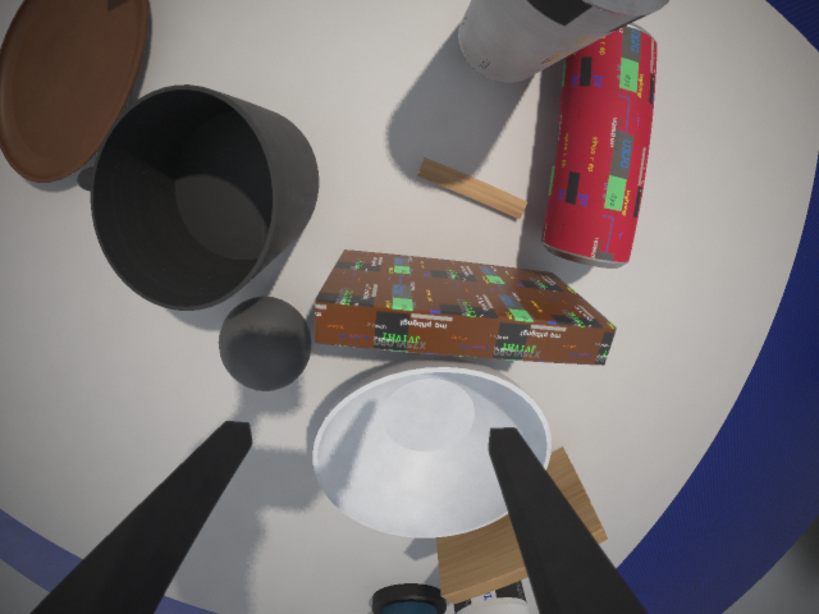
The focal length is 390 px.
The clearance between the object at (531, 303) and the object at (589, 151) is 1.8 cm.
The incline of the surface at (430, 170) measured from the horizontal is 0°.
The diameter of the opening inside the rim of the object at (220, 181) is 9.3 cm.
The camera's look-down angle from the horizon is 68°.
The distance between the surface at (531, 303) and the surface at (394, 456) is 16.7 cm.
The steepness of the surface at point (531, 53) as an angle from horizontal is 90°.
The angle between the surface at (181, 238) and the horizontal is 89°.
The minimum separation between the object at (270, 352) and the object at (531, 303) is 2.6 cm.
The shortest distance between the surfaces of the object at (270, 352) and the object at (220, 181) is 1.7 cm.
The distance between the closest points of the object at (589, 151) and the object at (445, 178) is 1.3 cm.
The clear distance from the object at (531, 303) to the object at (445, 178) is 3.1 cm.
